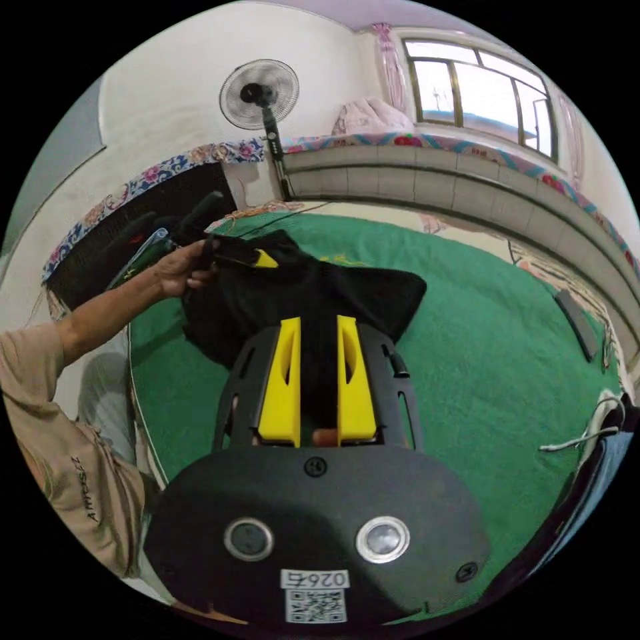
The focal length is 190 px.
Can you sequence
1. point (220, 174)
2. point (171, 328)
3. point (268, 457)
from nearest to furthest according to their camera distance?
point (268, 457), point (171, 328), point (220, 174)

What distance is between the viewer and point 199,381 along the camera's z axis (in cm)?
32.5

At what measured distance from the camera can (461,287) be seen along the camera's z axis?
0.366 m

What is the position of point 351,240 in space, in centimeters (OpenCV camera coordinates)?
(9.9, -27.9, 57.8)

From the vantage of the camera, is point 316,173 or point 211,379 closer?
point 211,379

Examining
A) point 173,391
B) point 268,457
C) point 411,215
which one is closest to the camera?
point 268,457

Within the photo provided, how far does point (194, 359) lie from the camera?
364 mm

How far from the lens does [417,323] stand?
1.076ft

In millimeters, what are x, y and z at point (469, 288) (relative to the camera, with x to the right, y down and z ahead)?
(355, -87, 359)

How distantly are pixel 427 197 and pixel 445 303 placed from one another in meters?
1.172

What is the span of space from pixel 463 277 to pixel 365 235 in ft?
1.126

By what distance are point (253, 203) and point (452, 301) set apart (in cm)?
187.8

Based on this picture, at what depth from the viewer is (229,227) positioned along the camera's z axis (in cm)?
100.1

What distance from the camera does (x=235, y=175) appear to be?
124.7 centimetres

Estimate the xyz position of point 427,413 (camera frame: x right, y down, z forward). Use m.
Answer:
(0.150, 0.126, 0.223)

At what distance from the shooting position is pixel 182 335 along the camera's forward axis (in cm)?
42.1

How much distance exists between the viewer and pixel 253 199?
1507mm

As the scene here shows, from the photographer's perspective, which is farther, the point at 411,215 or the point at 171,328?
the point at 411,215

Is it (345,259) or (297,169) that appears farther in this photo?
(297,169)

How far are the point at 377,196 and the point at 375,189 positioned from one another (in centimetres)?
6.1

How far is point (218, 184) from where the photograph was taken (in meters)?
1.161

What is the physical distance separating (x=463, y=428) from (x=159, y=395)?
571mm

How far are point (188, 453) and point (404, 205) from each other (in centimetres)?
165.6
